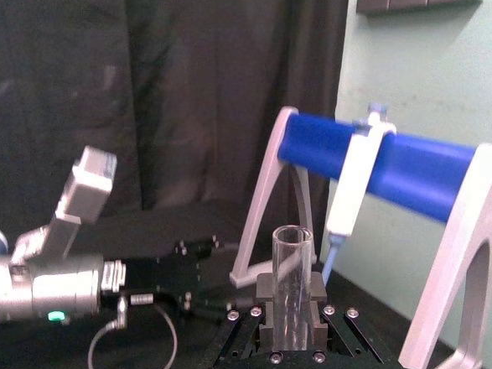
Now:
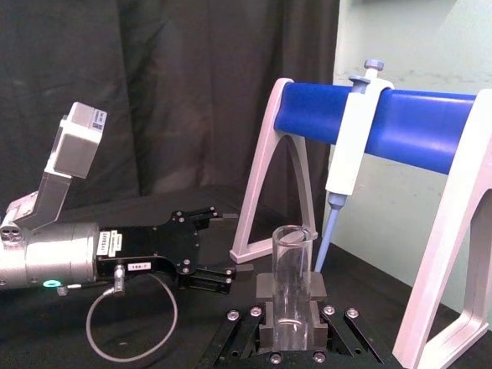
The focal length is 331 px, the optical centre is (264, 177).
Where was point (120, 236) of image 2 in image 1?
[124, 268]
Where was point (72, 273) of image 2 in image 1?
[76, 307]
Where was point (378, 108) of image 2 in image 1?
[380, 153]
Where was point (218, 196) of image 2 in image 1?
[219, 212]
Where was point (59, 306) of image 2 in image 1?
[60, 328]
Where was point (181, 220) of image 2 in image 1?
[184, 252]
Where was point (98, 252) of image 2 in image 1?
[102, 285]
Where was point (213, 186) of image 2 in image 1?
[214, 201]
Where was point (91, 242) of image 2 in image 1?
[96, 276]
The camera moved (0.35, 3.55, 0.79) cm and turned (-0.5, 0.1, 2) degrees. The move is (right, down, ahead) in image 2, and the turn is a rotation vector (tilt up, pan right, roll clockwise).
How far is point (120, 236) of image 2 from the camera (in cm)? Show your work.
Same point in image 1: (124, 268)
Lens distortion: small
With the camera's turn undone = (124, 268) rotated by (0.5, -0.1, -2) degrees = (127, 270)
Shift in y = 270 − 236 = 34 px
Pixels from centre = 270 − 177 = 93 px
Depth = (focal length × move down − pixels from centre × move ahead) / shift = (331 × 3.55 − 93 × 0.79) / 34 = (1175.05 − 73.47) / 34 = 1101.58 / 34 = 32.4 cm
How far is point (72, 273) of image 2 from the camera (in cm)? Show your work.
Same point in image 1: (76, 307)
Lens distortion: small
With the camera's turn undone = (76, 307) rotated by (0.5, -0.1, -2) degrees = (80, 310)
Shift in y = 310 − 273 = 37 px
Pixels from centre = 310 − 177 = 133 px
Depth = (focal length × move down − pixels from centre × move ahead) / shift = (331 × 3.55 − 133 × 0.79) / 37 = (1175.05 − 105.07) / 37 = 1069.98 / 37 = 28.9 cm
